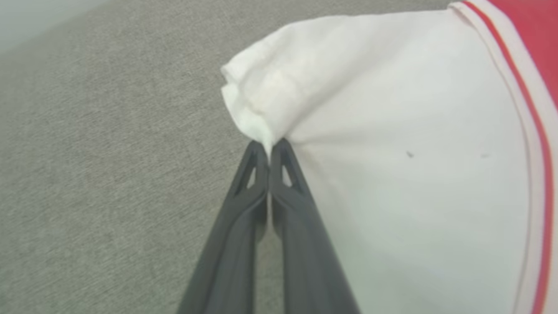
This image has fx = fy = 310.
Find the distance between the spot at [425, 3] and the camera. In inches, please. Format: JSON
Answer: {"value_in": 7.9}
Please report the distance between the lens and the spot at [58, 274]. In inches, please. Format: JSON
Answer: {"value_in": 6.4}
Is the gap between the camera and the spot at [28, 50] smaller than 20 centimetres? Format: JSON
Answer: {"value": false}
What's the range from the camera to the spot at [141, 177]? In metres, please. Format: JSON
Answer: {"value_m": 0.177}
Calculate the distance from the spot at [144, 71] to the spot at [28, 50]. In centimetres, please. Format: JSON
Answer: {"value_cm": 13.0}
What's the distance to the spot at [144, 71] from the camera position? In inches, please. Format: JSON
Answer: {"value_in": 8.3}
